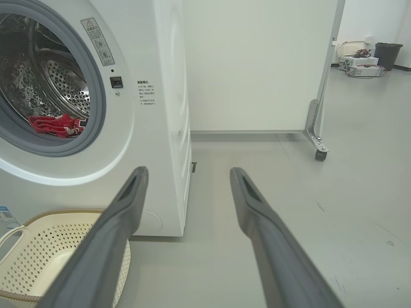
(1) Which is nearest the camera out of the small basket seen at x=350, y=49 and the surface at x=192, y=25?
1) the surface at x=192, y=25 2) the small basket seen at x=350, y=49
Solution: 1
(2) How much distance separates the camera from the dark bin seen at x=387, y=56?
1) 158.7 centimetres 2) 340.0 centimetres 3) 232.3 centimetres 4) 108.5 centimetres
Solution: 3
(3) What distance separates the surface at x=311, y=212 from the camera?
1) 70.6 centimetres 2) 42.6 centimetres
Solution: 1
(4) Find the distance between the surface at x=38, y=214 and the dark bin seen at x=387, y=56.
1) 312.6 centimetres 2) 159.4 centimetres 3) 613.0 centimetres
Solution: 1
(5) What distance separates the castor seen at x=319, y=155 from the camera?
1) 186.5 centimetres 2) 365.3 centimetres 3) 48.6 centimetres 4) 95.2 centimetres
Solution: 4
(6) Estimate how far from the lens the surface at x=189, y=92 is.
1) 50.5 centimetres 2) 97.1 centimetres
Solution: 2
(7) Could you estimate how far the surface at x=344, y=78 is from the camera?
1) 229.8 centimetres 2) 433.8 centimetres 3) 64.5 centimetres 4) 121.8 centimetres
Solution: 1
